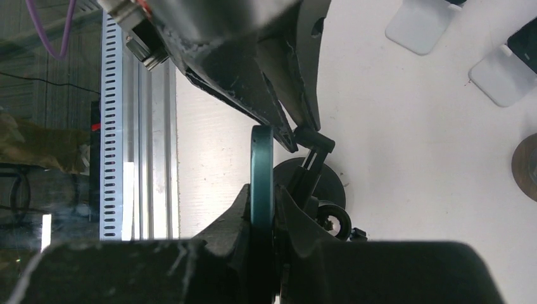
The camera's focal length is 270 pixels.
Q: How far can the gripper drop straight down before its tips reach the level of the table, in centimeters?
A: 23.1 cm
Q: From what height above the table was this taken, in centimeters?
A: 38.0 cm
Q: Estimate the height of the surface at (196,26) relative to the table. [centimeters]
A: 32.3 cm
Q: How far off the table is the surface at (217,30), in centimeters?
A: 32.0 cm
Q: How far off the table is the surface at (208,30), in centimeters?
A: 32.1 cm
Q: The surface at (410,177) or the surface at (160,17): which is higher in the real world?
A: the surface at (160,17)
